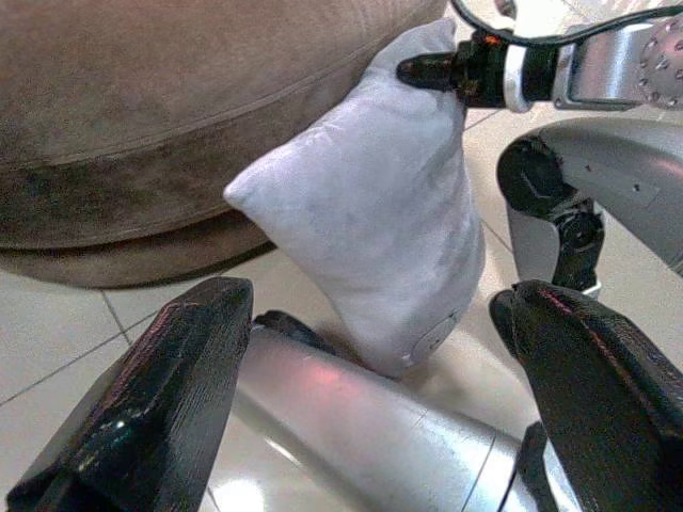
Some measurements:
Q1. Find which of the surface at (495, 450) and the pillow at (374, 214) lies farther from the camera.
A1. pillow at (374, 214)

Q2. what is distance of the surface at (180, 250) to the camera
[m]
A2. 0.563

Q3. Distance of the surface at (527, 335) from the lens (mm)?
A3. 95

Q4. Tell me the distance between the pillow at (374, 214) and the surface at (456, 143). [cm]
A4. 10.6

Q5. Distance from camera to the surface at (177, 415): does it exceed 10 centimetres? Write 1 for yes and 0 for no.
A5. 0

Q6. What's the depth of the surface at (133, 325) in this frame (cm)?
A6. 63.1

